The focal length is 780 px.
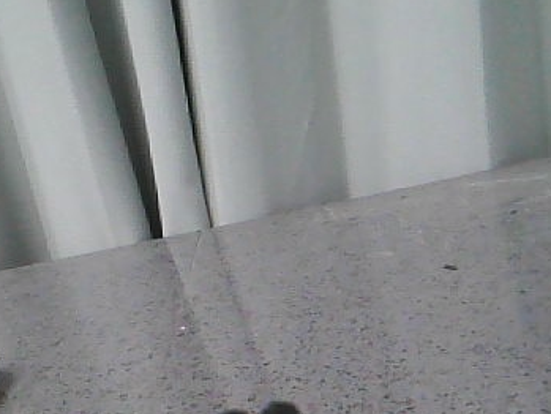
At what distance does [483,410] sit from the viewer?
0.313 metres

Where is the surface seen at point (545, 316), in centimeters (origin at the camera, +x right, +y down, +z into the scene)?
(13.1, 5.3, 38.1)

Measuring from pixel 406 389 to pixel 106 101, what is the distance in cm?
38.5

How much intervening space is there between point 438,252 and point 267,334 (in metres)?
0.132

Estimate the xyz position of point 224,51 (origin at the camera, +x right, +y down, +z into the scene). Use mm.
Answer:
(-39, -120, 610)

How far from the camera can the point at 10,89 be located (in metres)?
0.635

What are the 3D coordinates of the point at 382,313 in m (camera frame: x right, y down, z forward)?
(0.058, 0.058, 0.420)

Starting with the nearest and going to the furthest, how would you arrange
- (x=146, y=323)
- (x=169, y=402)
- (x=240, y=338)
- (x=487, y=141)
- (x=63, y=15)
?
(x=169, y=402) → (x=240, y=338) → (x=146, y=323) → (x=63, y=15) → (x=487, y=141)

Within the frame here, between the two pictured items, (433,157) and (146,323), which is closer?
(146,323)

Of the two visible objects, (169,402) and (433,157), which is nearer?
(169,402)

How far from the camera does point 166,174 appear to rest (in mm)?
640

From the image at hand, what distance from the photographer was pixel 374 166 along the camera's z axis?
26.85 inches

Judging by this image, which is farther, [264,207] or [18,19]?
[264,207]

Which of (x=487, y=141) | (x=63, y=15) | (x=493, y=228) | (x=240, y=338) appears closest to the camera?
(x=240, y=338)

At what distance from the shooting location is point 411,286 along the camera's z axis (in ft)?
1.470

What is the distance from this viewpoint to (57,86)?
0.613 meters

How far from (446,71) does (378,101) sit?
61 millimetres

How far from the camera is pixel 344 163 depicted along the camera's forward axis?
692 millimetres

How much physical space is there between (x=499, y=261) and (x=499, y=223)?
67mm

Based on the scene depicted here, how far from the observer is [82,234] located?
0.661 metres

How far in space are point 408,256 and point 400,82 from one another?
20.3cm

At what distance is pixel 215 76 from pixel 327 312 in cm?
25.1

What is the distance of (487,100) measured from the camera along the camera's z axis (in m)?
0.631
